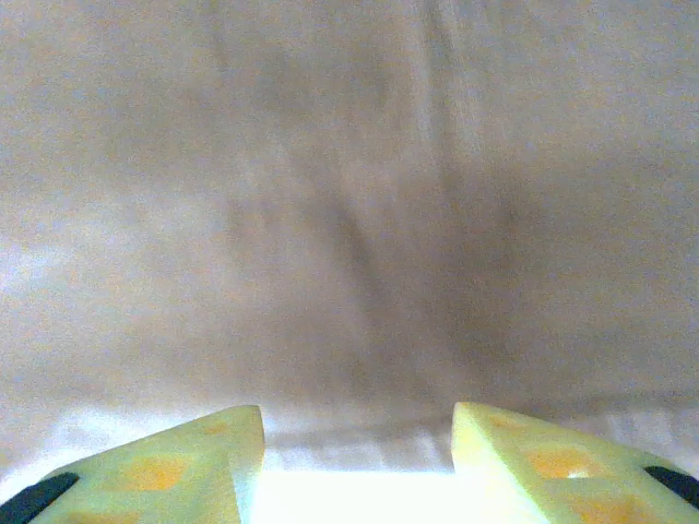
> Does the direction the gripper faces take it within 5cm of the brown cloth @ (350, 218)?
Yes
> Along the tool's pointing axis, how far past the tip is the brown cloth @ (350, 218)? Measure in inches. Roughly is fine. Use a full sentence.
Looking down the gripper's axis, the fingertips are behind the brown cloth @ (350, 218) by 2in.
